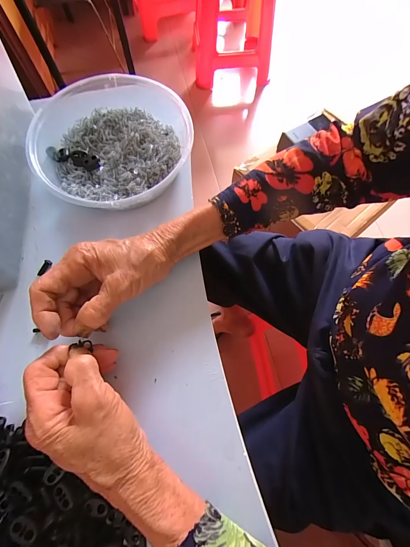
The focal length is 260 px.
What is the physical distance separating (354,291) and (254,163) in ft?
1.43

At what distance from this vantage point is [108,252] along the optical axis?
22.9 cm

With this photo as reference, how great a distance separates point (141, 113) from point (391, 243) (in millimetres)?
399

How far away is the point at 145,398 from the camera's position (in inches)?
9.68

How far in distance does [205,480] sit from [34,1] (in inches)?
69.86

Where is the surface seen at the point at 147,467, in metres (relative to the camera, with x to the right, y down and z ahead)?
(-0.041, 0.139, 0.188)

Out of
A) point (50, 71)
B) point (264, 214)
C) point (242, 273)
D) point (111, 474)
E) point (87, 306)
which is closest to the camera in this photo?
point (111, 474)

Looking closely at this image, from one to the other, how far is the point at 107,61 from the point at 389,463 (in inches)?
73.19

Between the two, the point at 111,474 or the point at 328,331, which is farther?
the point at 328,331

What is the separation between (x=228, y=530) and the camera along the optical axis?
18.9 centimetres

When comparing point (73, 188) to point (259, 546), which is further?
point (73, 188)

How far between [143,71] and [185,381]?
181.5cm

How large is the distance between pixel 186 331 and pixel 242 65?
1568 mm

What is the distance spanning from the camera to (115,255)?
0.746 feet

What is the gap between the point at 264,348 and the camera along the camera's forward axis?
0.99m

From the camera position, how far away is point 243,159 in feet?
4.67

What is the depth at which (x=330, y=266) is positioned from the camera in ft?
1.37

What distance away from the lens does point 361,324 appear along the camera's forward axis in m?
0.31

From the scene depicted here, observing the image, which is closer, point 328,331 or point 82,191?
point 82,191

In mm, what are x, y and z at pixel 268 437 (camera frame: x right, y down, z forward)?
(97, 251, 403)

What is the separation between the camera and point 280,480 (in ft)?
1.19

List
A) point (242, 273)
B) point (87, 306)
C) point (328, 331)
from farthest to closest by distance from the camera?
point (242, 273)
point (328, 331)
point (87, 306)

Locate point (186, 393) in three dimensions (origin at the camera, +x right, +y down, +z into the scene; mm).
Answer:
(-17, 114, 250)
